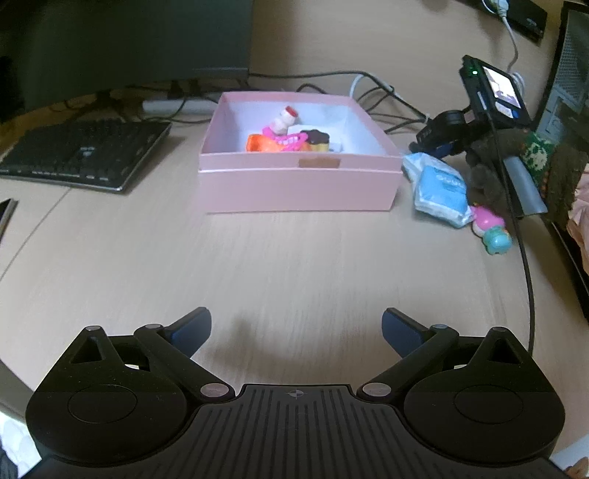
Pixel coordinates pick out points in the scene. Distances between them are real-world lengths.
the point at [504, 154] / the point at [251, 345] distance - 30.2 centimetres.
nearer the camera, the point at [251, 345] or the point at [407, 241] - The point at [251, 345].
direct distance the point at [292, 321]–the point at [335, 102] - 33.2 centimetres.
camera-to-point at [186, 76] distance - 34.0 centimetres.
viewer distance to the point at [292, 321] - 19.9 centimetres.
